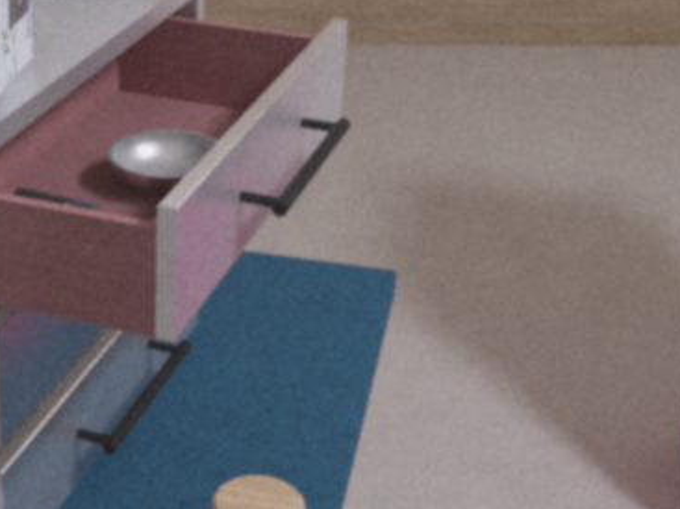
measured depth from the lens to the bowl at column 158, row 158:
1.094 meters
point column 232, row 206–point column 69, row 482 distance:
0.287 meters
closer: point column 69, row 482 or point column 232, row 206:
point column 232, row 206
